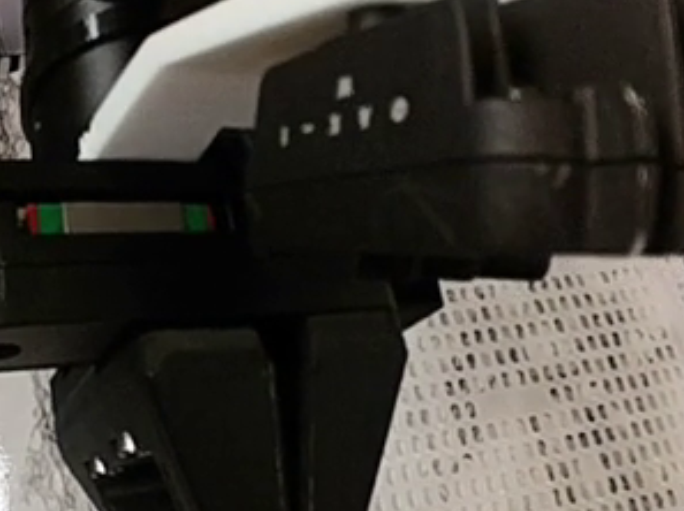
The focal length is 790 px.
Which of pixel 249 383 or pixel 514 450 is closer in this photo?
pixel 249 383

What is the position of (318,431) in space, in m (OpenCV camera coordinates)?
(-0.004, 0.028, 0.124)

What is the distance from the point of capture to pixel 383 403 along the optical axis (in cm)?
13.1

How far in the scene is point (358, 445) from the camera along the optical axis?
128 millimetres

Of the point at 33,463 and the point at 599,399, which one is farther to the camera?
the point at 599,399

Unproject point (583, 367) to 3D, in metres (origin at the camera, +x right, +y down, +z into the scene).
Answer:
(0.157, 0.070, 0.497)

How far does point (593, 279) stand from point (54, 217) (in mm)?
478

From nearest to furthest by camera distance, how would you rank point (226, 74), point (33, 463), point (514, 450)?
1. point (226, 74)
2. point (33, 463)
3. point (514, 450)

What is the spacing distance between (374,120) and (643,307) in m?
0.503

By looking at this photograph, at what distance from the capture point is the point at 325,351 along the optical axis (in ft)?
0.414

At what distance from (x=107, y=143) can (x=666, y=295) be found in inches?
19.56

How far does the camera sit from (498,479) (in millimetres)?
446

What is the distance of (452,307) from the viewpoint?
0.509 m

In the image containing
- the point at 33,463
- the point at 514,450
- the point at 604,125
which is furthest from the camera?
the point at 514,450

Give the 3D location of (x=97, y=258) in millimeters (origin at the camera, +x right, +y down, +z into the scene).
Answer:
(-35, 0, 110)

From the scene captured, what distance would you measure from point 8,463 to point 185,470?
36.2cm

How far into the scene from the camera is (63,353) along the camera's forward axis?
11.9 centimetres

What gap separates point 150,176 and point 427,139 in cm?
6.5

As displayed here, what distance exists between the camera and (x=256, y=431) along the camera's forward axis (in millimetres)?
117

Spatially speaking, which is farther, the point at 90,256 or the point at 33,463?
the point at 33,463

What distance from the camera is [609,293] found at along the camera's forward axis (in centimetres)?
53.0

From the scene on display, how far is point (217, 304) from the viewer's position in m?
0.118
